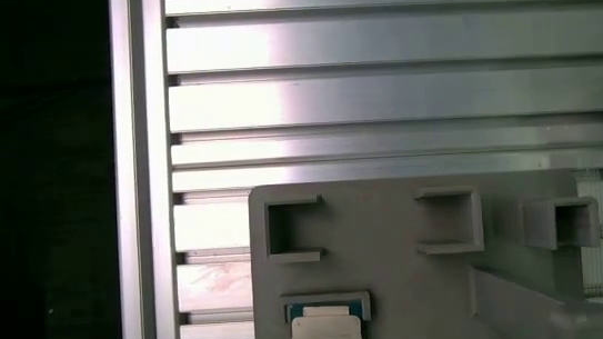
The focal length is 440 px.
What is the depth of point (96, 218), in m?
1.112
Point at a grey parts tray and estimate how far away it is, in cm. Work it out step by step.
Position in the image: (455, 271)
Edges: (255, 312), (582, 296)
Apparent size = √((582 − 255)² + (312 − 296)²) = 327 px
Real size ≈ 21.6 cm
Distance from the camera = focal length × real size ÷ apparent size = 440 × 21.6 ÷ 327 = 29.1 cm
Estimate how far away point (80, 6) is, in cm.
111.8
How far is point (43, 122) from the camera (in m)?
1.112
